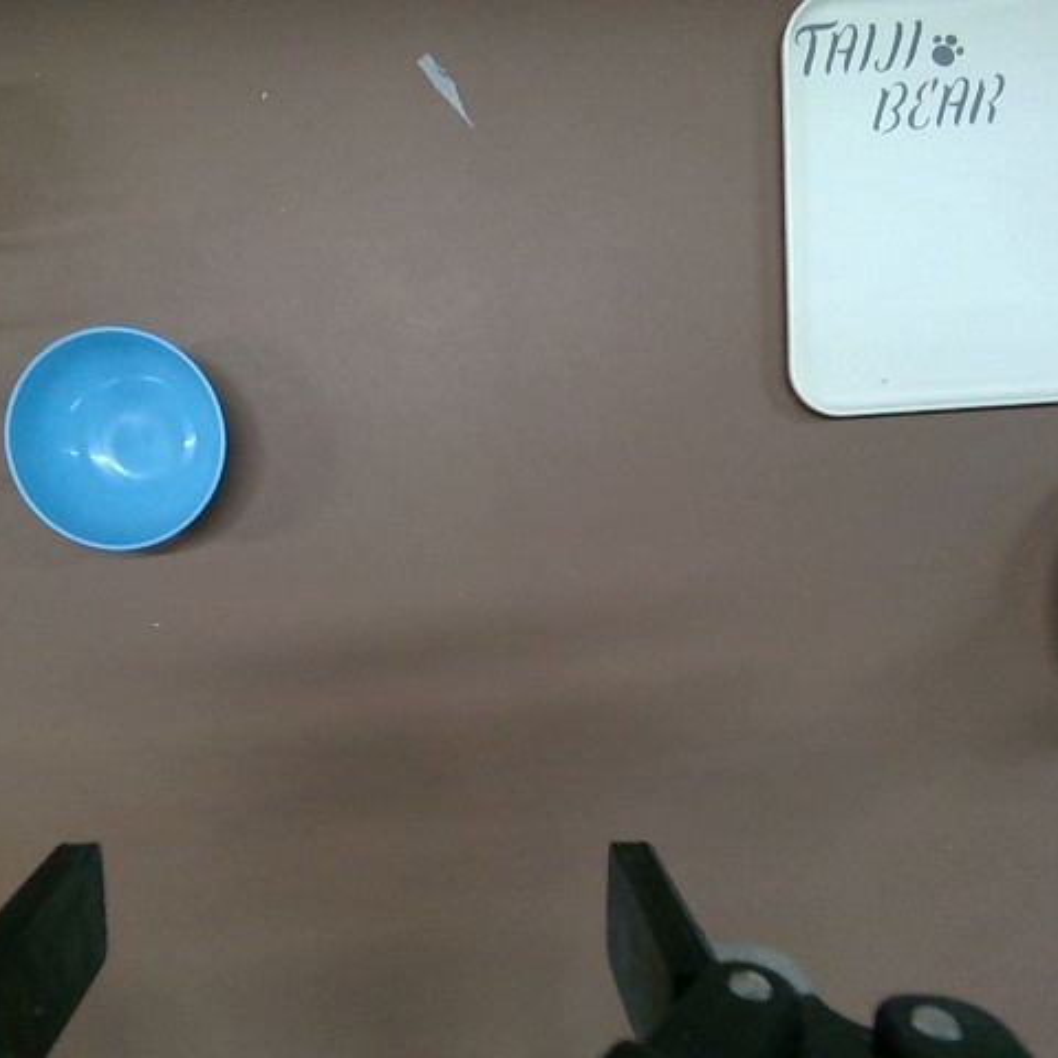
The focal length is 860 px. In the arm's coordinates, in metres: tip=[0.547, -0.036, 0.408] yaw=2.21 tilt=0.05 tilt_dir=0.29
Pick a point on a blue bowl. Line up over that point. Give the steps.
Blue bowl: at (113, 424)
Going straight down, the gripper lands at: (408, 548)
Offset right in the image ≈ -0.187 m
Offset up in the image ≈ 0.087 m
Image right, in the arm's axes = (cos(yaw), sin(yaw)) = (cos(2.21), sin(2.21)) = (-0.597, 0.803)
Image up, in the arm's axes = (-sin(yaw), cos(yaw)) = (-0.803, -0.597)
Move = offset right · image right + offset up · image up = -0.187 · (-0.597, 0.803) + 0.087 · (-0.803, -0.597) = (0.042, -0.202) m
New position = tip + move = (0.547, -0.036) + (0.042, -0.202) = (0.589, -0.238) m
Distance to move = √(0.042² + (-0.202)²) = 0.206 m
Lined up before the move (within 0.02 m)? 0.206 ≥ 0.02, so no
